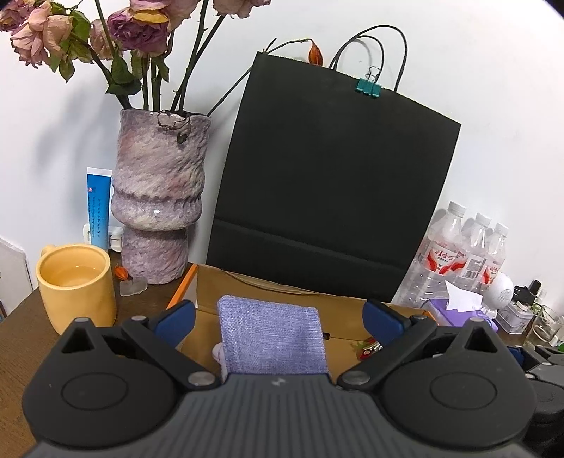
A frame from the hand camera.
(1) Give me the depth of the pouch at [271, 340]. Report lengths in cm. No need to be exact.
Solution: 20 centimeters
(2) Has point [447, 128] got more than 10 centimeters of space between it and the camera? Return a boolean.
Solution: true
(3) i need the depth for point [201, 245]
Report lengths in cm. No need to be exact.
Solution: 43 centimeters
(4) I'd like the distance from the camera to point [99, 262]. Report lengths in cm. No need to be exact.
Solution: 26 centimeters
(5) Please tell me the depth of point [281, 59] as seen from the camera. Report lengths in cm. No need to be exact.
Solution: 23 centimeters
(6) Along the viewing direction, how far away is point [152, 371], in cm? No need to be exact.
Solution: 6 centimeters
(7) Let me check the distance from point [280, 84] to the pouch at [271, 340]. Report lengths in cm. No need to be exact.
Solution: 25 centimeters
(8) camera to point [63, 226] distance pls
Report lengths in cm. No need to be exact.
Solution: 44 centimeters
